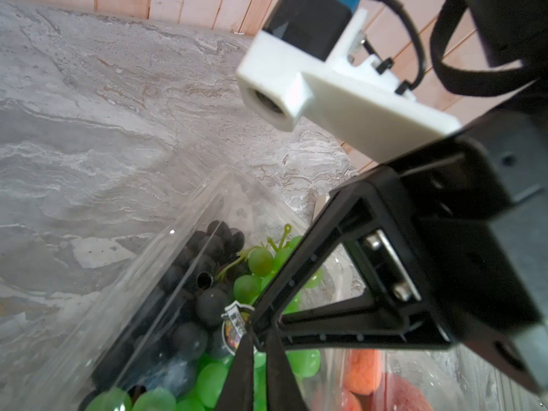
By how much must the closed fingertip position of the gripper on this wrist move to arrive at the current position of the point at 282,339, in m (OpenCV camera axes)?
(0.009, 0.006, 0.012)

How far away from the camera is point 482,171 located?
0.223 ft

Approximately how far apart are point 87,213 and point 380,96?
18.2cm

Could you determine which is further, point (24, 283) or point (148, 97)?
point (148, 97)

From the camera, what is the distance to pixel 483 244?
0.226 feet

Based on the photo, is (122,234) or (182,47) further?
(182,47)

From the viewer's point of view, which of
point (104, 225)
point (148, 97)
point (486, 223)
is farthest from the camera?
point (148, 97)

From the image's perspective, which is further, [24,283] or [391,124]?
[24,283]

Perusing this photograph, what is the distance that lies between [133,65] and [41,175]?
14.3 cm

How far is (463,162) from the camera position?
0.236 ft

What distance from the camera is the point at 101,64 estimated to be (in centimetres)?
20.6

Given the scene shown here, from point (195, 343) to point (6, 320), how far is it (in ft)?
0.319

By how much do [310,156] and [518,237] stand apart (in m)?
0.304

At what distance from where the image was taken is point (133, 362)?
3.99 inches

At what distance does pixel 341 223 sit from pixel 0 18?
0.950 feet

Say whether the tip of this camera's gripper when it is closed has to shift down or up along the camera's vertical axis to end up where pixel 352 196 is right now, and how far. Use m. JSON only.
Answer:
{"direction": "up", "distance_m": 0.055}

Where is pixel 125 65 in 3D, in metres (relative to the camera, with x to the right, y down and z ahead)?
(-0.147, -0.130, 0.222)

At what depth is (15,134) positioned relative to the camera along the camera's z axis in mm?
143

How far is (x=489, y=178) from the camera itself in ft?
0.220

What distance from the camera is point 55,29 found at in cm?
19.3

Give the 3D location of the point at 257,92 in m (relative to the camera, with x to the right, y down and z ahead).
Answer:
(-0.007, -0.044, 0.097)

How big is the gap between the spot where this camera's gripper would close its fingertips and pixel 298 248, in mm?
39

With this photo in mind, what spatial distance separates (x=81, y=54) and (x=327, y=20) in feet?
0.747

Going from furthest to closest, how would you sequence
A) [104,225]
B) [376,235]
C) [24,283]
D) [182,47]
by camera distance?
[182,47] → [104,225] → [24,283] → [376,235]

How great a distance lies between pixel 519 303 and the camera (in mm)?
68

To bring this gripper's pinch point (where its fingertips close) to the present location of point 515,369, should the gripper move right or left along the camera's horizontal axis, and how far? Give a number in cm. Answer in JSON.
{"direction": "right", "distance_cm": 7.6}

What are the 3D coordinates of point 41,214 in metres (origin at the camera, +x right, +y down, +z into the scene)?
(-0.144, 0.005, 0.134)
